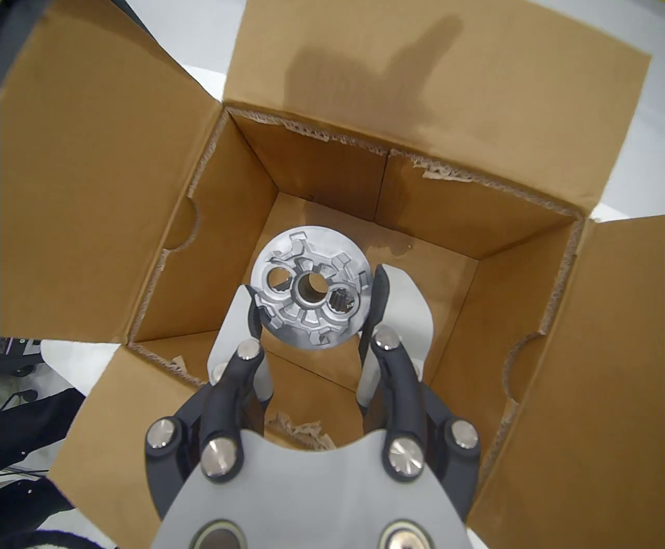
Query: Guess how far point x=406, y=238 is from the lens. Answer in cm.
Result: 32.4
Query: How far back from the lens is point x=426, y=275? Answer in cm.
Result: 31.7
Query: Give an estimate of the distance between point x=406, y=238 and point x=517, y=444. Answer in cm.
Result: 23.1
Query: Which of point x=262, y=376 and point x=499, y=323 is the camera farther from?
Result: point x=499, y=323
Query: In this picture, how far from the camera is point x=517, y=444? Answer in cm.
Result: 15.7
